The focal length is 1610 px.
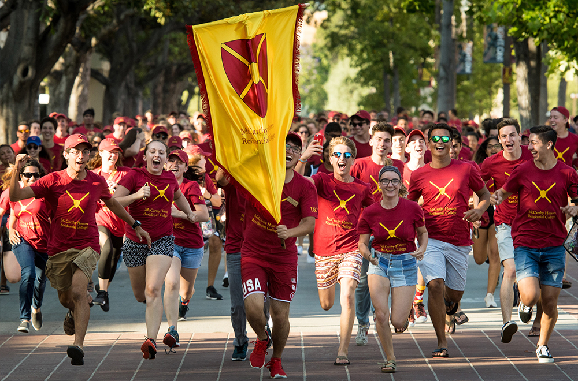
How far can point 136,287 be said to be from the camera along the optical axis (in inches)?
604

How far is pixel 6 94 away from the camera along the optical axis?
32.7 meters

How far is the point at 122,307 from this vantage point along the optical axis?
19875mm

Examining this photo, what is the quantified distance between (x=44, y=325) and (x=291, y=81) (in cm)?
547

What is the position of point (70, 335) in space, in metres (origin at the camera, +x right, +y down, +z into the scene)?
(-2.23, 1.49, 16.47)

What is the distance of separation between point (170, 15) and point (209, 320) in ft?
102

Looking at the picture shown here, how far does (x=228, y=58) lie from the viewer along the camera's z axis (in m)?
13.4

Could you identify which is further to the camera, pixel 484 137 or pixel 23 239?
pixel 484 137

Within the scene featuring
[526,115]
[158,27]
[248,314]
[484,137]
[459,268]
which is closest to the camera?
[248,314]

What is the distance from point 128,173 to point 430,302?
3.12 metres

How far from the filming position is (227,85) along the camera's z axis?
13.4 meters

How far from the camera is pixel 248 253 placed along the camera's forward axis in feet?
44.1

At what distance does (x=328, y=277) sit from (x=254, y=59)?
2.62 m

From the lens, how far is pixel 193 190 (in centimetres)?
1733

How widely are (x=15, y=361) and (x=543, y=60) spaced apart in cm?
3263

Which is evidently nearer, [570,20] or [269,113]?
[269,113]

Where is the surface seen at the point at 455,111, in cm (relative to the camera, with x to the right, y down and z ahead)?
(464, -220, 4481)

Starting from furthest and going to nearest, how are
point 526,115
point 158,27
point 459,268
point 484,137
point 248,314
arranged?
point 158,27 > point 526,115 > point 484,137 > point 459,268 > point 248,314

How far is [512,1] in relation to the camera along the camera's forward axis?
3475cm

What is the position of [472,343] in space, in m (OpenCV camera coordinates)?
(1.82, 1.52, 15.96)

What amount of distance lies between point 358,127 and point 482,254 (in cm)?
227

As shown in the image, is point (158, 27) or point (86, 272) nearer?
point (86, 272)

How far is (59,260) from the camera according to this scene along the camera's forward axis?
1434 centimetres
